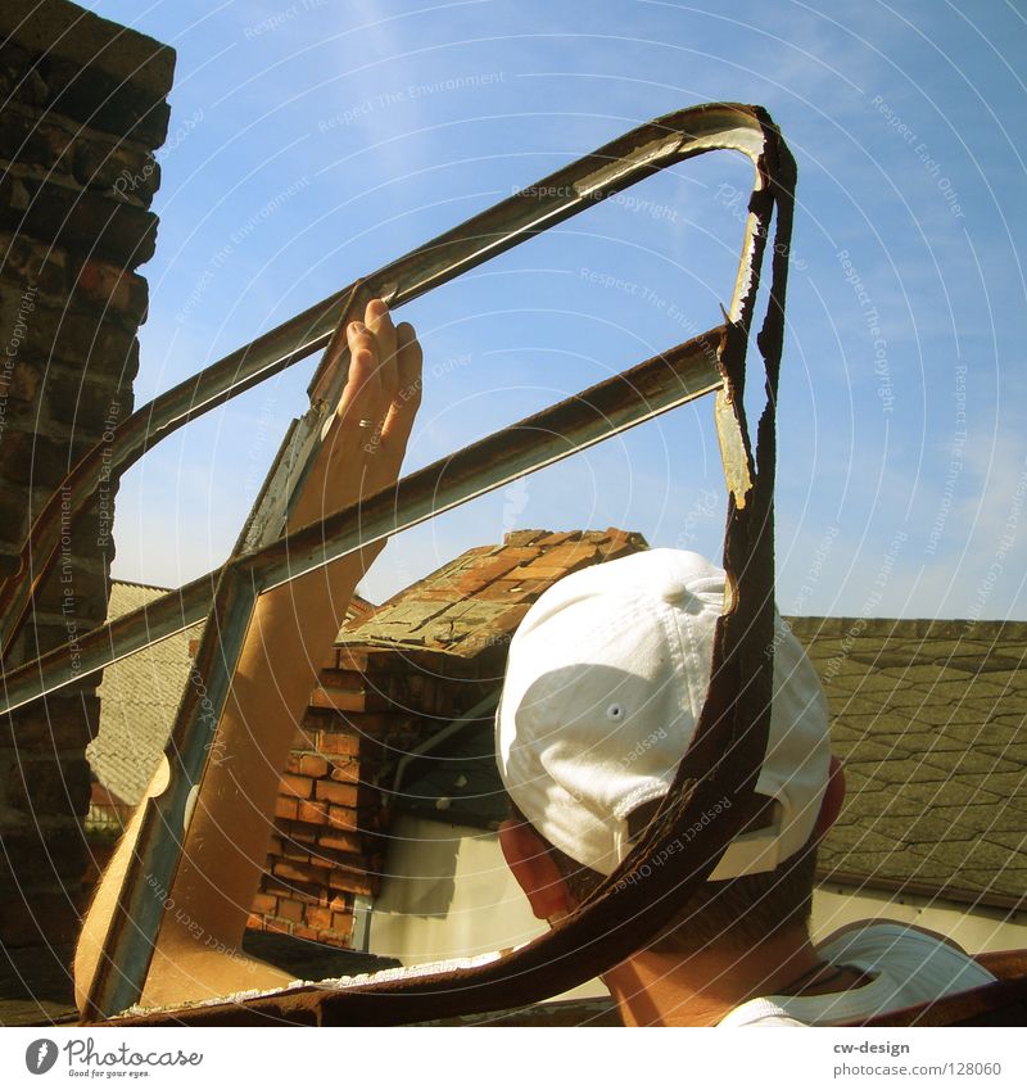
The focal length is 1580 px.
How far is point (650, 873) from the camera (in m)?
0.76
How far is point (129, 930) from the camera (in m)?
0.87
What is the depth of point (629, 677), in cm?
86.6
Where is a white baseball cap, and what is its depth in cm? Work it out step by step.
Location: (645, 710)
Edges: (511, 648), (822, 792)
Size in the image = √((822 - 511)² + (792 - 648)²) = 343 px
Actual size ≈ 19.0 cm
Distance = focal length · actual size / size in the image = 1580 · 19.0 / 343 = 87.5 cm
